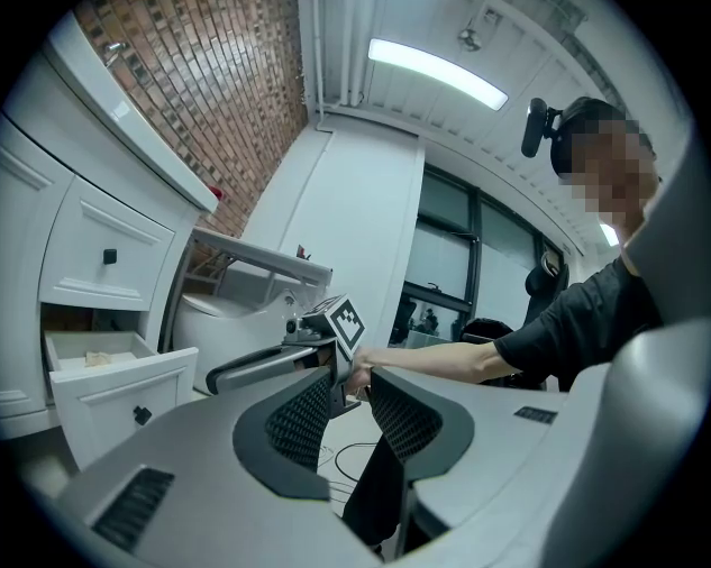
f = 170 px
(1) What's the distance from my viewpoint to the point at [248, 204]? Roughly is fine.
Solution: It's 44 in away.
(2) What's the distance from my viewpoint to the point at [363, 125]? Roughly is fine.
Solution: It's 56 in away.
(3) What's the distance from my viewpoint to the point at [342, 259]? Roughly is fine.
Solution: It's 47 in away.
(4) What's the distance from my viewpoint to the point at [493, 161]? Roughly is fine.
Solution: It's 57 in away.
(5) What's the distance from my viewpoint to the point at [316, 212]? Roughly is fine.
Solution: It's 49 in away.
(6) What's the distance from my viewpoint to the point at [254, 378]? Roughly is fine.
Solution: It's 5 in away.
